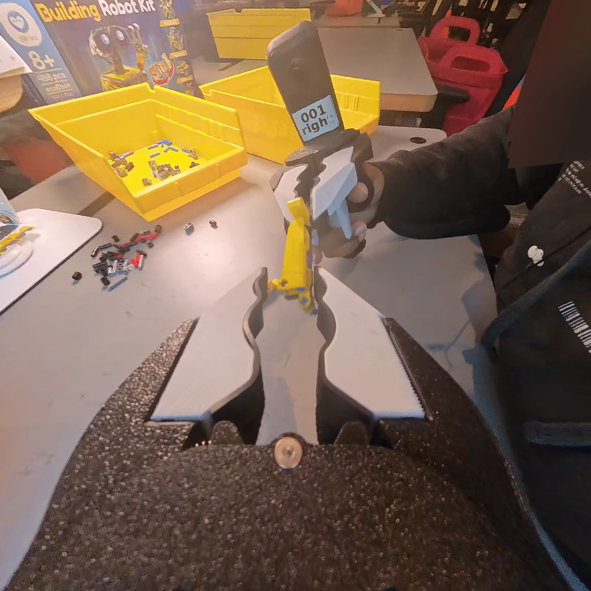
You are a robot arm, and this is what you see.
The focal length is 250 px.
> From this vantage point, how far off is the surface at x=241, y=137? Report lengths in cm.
41.0 cm
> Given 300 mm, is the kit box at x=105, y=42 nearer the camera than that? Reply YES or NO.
NO
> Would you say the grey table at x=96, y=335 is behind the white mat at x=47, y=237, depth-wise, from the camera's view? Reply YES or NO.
NO
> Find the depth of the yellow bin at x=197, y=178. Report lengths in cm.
38.4 cm
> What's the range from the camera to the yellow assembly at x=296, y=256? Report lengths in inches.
5.2 in
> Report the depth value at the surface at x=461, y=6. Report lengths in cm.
320.2 cm
